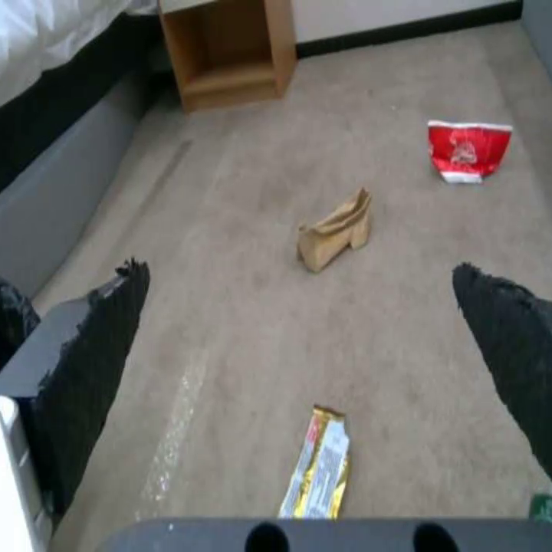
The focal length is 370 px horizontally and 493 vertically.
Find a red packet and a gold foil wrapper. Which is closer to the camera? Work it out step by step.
Red packet: at (467, 150), depth ≈ 80.0 cm
Gold foil wrapper: at (318, 480), depth ≈ 47.8 cm
Compare the depths: 47.8 < 80.0
Closer: gold foil wrapper
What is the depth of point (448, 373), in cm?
54.6
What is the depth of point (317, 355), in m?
0.61
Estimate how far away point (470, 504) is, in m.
0.44
